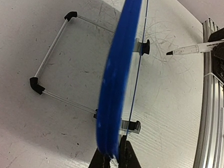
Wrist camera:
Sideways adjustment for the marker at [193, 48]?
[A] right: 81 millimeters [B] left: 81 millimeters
[A]
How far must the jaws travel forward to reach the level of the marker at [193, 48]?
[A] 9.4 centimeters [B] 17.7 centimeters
[A]
